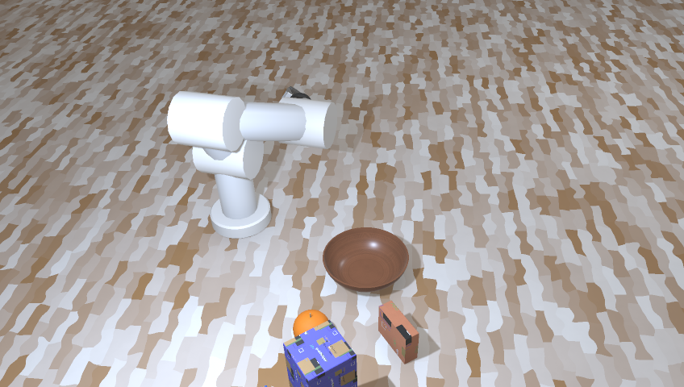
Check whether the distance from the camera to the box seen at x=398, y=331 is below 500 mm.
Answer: No.
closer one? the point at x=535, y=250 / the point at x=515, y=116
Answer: point at x=535, y=250
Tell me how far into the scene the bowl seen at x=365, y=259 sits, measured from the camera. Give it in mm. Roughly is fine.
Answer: 1188
